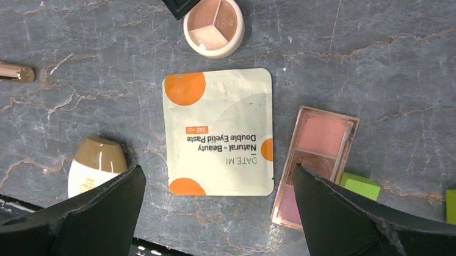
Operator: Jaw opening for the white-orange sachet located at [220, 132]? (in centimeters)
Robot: About 9.9 cm.
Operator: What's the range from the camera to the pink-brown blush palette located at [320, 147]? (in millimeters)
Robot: About 217 mm.
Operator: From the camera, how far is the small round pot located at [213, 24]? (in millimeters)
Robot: About 212 mm.
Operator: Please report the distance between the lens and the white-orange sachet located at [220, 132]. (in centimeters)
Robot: About 23.6 cm.
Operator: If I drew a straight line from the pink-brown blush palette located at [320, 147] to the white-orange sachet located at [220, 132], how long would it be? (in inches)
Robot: About 3.4 in.
